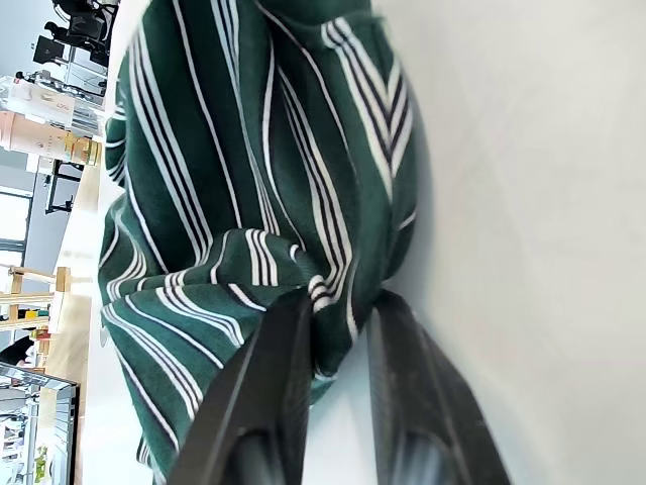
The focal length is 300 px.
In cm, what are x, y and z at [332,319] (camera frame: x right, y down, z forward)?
(0.0, 1.5, 8.0)

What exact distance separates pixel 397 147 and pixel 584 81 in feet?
0.137

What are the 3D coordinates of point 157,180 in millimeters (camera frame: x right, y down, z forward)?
(-80, -39, 142)

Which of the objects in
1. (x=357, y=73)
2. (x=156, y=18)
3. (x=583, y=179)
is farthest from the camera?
(x=156, y=18)

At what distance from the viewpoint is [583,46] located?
66 millimetres

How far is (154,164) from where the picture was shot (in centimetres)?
14.0

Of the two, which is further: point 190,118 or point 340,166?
point 190,118

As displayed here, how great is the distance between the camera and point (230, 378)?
6.2cm

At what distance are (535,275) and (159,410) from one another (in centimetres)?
15.4

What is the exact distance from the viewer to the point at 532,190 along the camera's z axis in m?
0.072

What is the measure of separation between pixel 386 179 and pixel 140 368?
0.465 ft

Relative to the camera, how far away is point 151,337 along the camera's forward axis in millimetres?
140

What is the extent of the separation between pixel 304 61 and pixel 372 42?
0.027 m

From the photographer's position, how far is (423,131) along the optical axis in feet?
0.279

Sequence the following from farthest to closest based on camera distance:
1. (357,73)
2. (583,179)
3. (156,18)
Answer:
(156,18), (357,73), (583,179)

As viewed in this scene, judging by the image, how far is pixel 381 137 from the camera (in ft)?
0.278

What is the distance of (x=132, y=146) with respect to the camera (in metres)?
0.142

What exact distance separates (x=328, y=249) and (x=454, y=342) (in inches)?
1.84

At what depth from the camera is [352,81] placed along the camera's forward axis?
89 millimetres

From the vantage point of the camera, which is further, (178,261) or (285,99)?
(178,261)

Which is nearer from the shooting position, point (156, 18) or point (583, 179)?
point (583, 179)

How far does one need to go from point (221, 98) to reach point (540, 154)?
121mm

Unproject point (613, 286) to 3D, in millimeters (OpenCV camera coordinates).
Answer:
(56, 4, 61)
